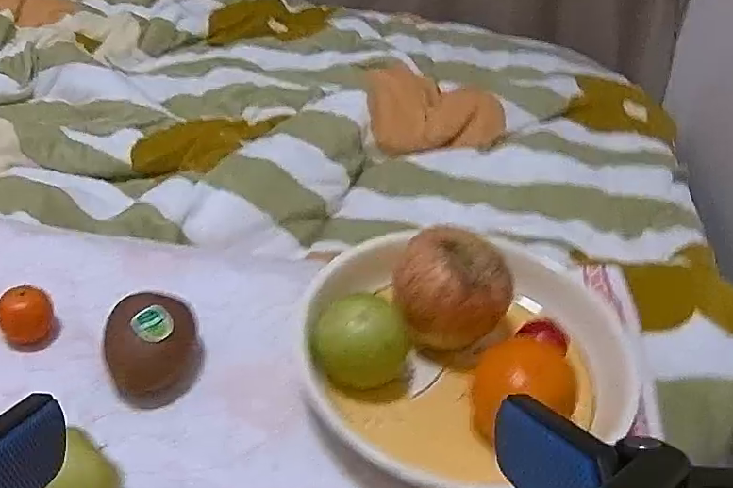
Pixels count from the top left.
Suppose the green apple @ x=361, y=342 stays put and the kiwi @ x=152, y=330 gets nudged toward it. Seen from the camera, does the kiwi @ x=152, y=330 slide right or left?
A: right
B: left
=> A
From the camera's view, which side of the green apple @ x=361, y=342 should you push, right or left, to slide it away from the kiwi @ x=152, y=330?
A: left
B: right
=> A
